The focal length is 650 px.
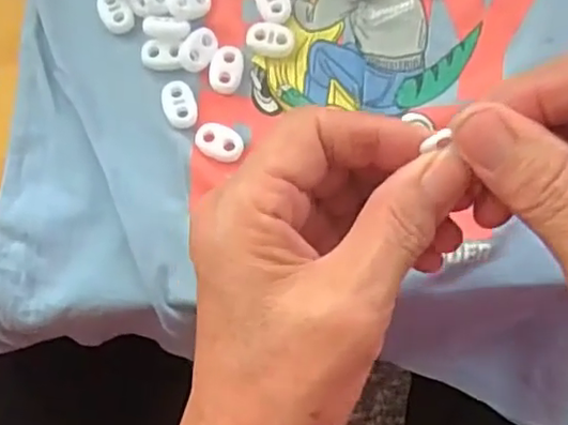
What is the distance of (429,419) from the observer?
384 millimetres

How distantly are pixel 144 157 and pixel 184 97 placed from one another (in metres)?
0.034

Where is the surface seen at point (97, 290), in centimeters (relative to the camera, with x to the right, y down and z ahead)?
(-8.4, 3.5, 28.8)

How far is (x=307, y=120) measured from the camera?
0.203 m

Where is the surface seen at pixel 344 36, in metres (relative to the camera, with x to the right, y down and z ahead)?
(0.028, -0.083, 0.315)

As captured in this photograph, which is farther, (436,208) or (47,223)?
(47,223)

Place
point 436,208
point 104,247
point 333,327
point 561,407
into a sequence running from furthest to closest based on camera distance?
point 561,407, point 104,247, point 436,208, point 333,327

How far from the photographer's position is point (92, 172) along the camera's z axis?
11.61 inches

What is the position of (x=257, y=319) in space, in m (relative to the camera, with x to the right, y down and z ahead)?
(-0.008, 0.032, 0.191)

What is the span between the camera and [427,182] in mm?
207

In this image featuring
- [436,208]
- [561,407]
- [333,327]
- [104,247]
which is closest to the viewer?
[333,327]

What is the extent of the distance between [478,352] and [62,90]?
242mm

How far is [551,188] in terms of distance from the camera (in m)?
0.193

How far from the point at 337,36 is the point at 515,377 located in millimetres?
188

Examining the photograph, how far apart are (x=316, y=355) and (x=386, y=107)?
0.516 feet

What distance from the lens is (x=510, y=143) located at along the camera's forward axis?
0.200 meters

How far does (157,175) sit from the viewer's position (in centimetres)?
29.5

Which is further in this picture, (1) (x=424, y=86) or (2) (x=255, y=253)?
(1) (x=424, y=86)

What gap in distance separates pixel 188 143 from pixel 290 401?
0.150 m

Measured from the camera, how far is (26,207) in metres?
0.293

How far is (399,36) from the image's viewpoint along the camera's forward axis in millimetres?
316

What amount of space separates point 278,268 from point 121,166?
129 millimetres
